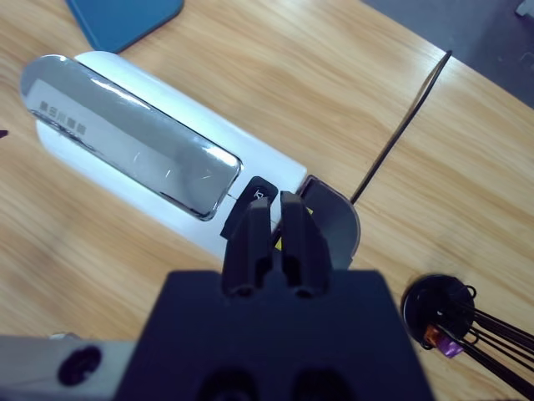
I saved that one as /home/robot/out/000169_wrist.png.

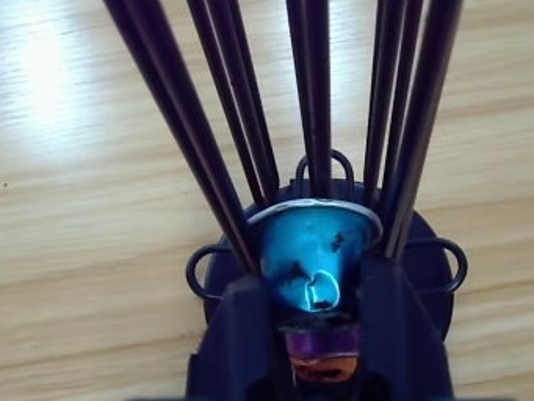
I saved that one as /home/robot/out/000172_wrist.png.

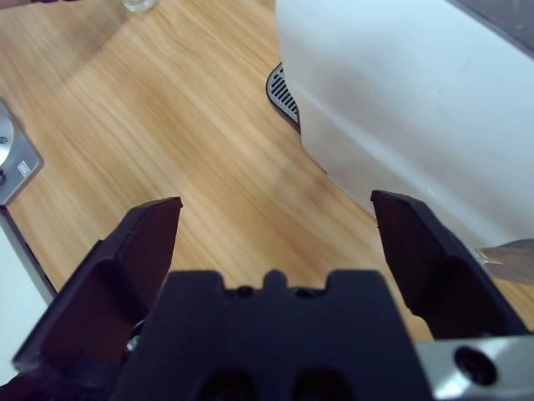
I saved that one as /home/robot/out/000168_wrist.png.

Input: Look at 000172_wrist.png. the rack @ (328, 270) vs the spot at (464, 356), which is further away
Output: The spot at (464, 356)
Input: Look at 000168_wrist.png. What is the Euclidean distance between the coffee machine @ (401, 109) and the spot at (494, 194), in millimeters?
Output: 63mm
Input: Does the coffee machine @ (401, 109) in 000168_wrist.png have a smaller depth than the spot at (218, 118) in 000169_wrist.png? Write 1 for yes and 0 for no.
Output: 1
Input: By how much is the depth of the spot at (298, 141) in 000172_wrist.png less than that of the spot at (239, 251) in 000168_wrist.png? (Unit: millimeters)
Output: 61mm
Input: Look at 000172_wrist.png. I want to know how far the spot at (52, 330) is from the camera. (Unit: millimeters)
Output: 213mm
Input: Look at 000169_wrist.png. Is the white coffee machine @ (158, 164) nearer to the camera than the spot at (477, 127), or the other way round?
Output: The white coffee machine @ (158, 164)
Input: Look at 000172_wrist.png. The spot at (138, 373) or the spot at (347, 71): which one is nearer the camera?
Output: The spot at (138, 373)
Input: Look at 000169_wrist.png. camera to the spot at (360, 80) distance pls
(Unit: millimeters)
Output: 390mm
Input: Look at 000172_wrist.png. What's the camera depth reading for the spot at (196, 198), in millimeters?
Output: 241mm
